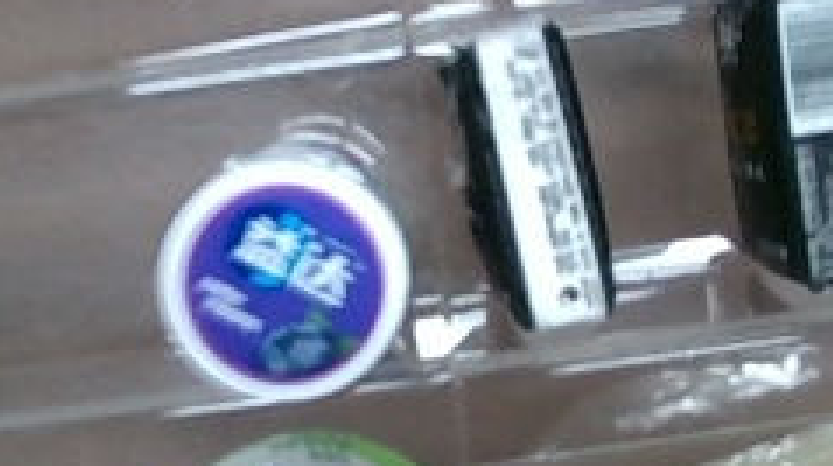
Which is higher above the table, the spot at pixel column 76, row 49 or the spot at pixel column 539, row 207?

the spot at pixel column 539, row 207

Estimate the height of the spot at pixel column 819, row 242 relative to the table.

13.6 centimetres

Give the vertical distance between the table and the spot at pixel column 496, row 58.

13.7 centimetres

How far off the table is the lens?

46.3 centimetres

